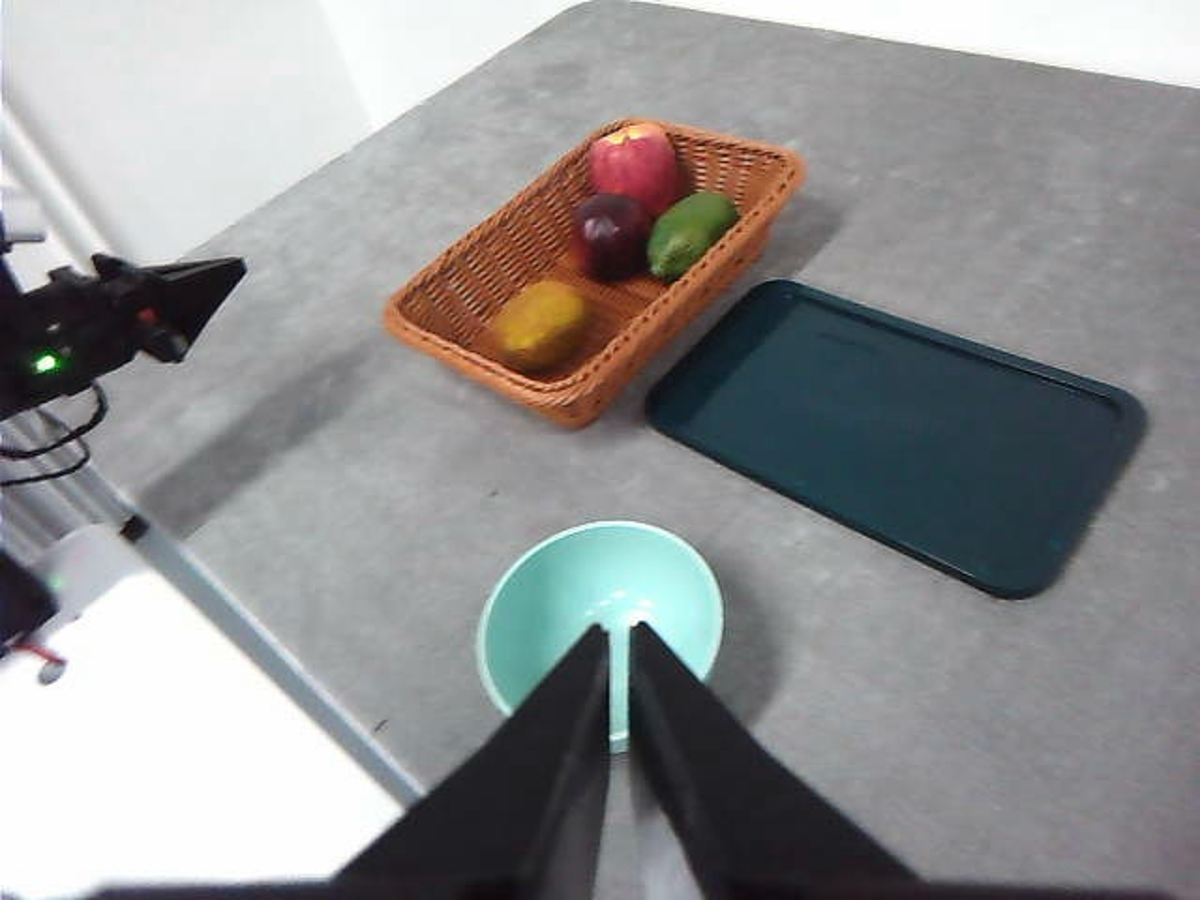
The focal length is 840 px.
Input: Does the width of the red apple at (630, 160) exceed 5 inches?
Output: Nope
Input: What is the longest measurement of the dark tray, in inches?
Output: About 10.4 inches
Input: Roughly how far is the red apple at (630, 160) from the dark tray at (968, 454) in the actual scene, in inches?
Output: About 12.9 inches
